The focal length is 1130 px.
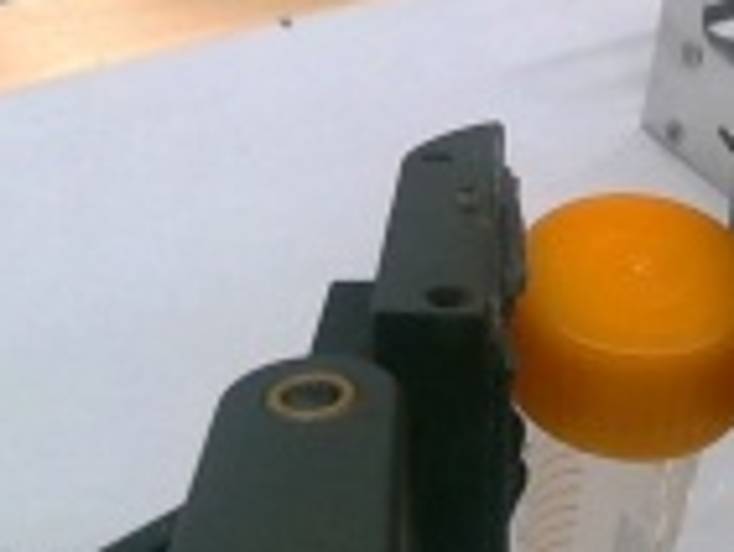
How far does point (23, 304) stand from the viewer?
31.9 cm

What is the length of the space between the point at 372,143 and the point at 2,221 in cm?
11.5

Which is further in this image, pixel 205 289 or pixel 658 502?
pixel 205 289

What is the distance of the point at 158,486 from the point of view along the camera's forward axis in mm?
272

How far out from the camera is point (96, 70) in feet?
1.337

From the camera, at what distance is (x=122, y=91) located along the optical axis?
0.398 m

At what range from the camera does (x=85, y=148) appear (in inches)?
14.71

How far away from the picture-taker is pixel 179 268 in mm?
329

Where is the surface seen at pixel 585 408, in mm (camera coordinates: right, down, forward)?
(18, 11, 92)

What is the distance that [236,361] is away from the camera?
0.990 ft

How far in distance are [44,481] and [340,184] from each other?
0.428 feet

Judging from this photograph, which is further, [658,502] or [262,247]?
[262,247]

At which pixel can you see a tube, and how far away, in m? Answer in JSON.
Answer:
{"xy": [601, 544], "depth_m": 0.101}

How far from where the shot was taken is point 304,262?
33.1 cm

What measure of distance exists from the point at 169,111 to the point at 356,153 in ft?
0.221

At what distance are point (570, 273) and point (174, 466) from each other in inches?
7.90

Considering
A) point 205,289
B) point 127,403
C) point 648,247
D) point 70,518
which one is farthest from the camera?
point 205,289

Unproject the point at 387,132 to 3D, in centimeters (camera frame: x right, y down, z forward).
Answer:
(0.8, -4.8, 38.0)
